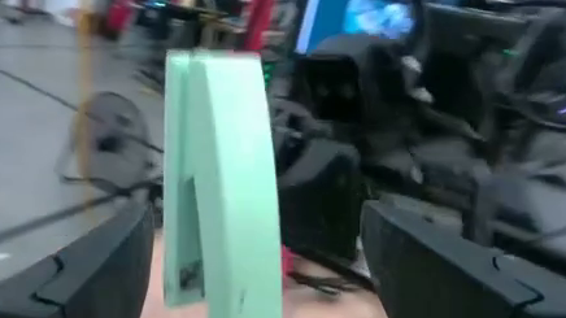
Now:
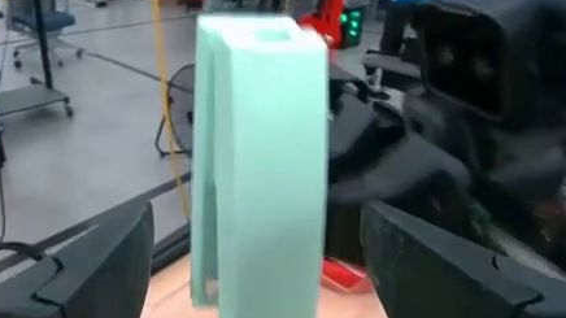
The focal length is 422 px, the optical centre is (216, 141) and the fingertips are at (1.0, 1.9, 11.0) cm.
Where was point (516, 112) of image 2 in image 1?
[372, 119]
